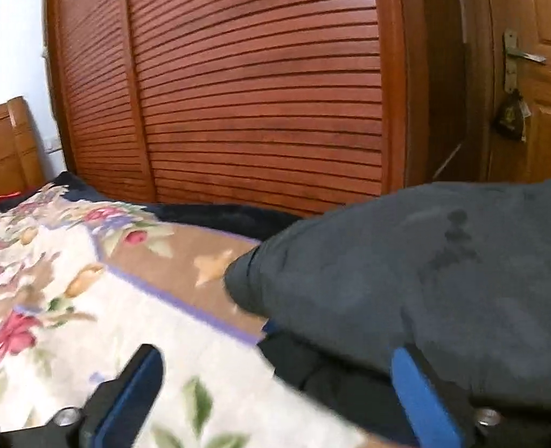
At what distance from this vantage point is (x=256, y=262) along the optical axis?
0.271 metres

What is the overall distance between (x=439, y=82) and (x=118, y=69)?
31.97 inches

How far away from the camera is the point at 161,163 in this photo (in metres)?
0.821

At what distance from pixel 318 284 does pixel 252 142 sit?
0.434 meters

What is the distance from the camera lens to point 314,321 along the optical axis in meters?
0.225

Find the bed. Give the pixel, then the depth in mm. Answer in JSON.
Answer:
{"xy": [15, 332], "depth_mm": 400}

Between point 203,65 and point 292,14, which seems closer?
point 292,14

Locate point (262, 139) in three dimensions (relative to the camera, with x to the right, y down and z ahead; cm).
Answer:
(-2.4, -15.4, 59.3)

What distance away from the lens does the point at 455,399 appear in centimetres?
7.0

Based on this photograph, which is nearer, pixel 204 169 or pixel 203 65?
pixel 203 65

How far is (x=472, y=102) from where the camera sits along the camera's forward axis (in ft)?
2.384

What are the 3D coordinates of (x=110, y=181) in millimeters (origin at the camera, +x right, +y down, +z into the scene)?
(-582, -164, 1077)

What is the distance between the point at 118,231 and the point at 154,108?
351mm

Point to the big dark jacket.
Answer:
(501, 289)

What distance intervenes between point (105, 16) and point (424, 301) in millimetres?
1075

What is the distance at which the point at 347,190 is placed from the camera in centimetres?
52.8

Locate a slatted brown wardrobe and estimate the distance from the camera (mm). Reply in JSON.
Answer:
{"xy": [253, 62], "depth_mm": 536}

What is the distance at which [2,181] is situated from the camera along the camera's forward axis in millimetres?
1187

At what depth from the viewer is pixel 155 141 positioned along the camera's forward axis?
80.1cm

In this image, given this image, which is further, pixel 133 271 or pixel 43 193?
pixel 43 193
